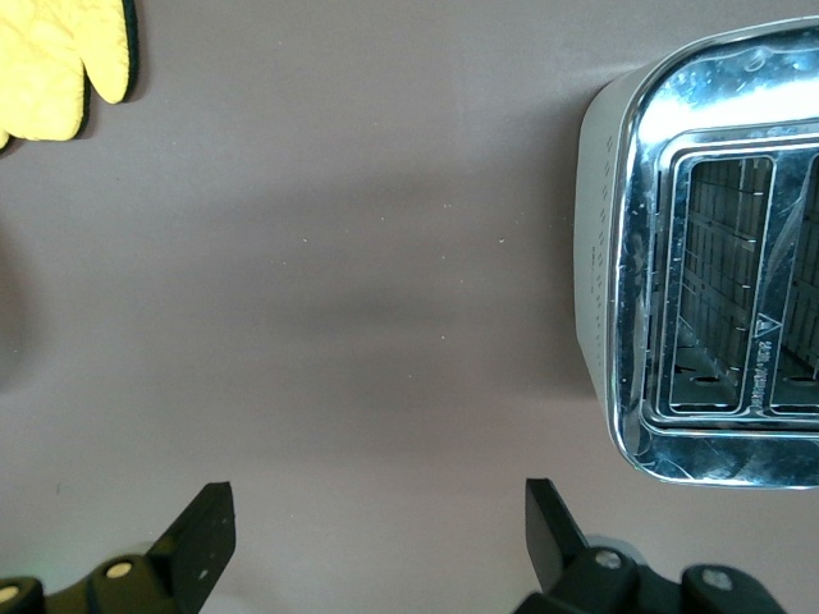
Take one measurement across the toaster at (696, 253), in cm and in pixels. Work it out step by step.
Physical size ~ 23.9 cm
Opposite edges: (696, 42), (696, 482)
Apparent size = 482 - 42 = 440 px
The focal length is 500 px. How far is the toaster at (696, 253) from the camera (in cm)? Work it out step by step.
Distance from the camera = focal length * physical size / apparent size = 500 * 23.9 / 440 = 27.2 cm
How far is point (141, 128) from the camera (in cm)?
47.2
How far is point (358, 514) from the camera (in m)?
0.572
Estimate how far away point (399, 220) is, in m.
0.454
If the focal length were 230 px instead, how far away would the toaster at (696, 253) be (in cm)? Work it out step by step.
Distance from the camera = focal length * physical size / apparent size = 230 * 23.9 / 440 = 12.5 cm
